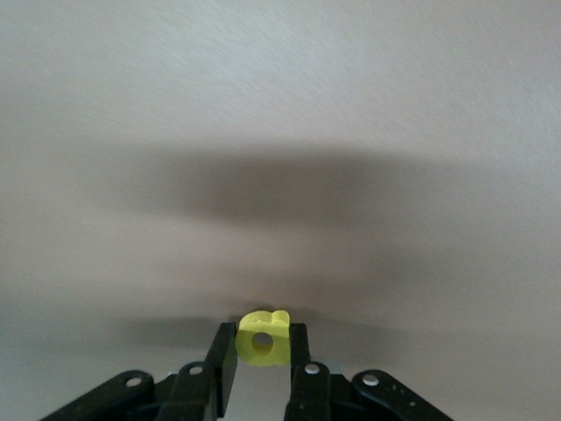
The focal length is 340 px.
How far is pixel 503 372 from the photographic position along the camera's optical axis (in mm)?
174

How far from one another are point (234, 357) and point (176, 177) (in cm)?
8.6

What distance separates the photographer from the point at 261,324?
0.497 feet

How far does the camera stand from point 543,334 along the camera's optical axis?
0.168 meters

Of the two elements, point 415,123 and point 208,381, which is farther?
point 415,123

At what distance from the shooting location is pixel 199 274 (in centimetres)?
15.8

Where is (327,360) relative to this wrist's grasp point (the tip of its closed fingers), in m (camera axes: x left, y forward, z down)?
(-0.033, 0.007, 0.011)

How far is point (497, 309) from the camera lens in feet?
0.537

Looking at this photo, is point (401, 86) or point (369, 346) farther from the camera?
point (369, 346)

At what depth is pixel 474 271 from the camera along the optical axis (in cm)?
15.8

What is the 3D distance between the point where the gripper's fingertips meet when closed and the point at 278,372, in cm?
2.2

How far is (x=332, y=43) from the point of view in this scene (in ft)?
0.431

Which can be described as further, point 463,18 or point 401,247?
point 401,247

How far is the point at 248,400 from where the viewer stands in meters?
0.178

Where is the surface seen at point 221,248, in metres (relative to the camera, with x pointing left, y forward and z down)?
(0.028, 0.154, 0.016)

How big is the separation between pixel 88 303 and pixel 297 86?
0.139 m

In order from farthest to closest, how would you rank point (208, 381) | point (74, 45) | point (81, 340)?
point (81, 340), point (74, 45), point (208, 381)

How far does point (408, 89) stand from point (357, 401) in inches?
4.58

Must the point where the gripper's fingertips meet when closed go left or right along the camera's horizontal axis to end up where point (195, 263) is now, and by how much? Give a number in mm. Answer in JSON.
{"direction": "left", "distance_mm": 30}

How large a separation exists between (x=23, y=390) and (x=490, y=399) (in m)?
0.245

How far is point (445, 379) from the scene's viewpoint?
175 mm

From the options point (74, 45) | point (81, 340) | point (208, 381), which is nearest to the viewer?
point (208, 381)

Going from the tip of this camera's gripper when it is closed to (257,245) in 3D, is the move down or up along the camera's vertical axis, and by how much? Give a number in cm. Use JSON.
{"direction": "up", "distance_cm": 4.8}

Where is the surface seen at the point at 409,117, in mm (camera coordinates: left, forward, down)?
(-52, 139, -40)

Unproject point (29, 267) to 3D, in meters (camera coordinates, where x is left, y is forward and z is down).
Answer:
(0.118, 0.157, 0.025)

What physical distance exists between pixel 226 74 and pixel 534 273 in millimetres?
165

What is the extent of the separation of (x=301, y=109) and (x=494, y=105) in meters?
0.079
